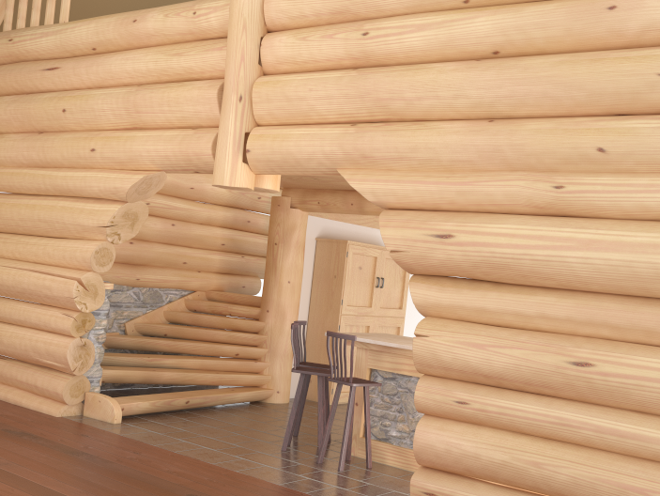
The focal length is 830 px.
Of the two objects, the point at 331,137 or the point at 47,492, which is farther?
the point at 331,137

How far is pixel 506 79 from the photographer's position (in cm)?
622

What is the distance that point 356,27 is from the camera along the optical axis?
23.7 ft

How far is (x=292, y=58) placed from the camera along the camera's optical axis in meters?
7.63

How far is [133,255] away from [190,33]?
3765 mm

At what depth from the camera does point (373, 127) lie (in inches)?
275

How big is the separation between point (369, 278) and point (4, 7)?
20.6 ft

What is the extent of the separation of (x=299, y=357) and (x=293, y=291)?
9.61ft

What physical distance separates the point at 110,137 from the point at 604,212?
542 cm

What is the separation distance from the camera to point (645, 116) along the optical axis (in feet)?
18.7

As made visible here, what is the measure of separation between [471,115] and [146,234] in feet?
20.1

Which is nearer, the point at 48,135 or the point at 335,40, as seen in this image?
the point at 335,40

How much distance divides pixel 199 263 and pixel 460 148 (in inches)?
258

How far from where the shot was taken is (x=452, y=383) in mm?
6320

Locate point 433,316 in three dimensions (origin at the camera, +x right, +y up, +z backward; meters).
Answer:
(0.82, -0.54, -6.59)

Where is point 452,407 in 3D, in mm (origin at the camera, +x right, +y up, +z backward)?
(926, -1198, -6229)

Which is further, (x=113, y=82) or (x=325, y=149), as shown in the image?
(x=113, y=82)

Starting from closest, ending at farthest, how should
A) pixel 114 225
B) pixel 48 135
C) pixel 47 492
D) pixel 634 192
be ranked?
pixel 634 192 < pixel 47 492 < pixel 114 225 < pixel 48 135

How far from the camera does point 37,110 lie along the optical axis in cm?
982

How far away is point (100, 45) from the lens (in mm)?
9383

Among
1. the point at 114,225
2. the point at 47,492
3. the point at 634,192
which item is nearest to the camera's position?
the point at 634,192

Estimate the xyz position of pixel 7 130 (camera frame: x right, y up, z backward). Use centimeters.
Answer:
(-400, 146, -1038)

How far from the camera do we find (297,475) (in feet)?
24.9
